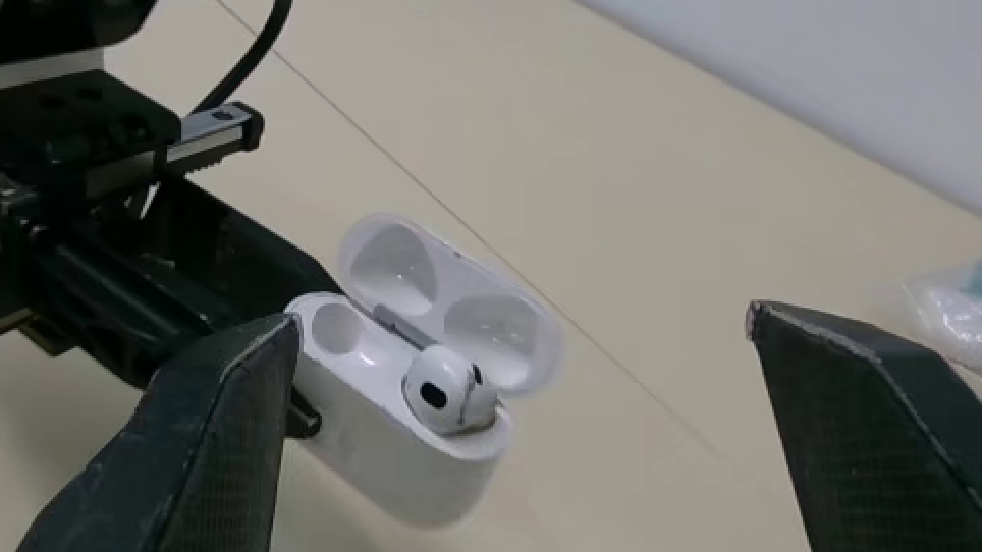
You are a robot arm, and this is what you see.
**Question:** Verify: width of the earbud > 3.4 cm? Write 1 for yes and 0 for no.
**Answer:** 0

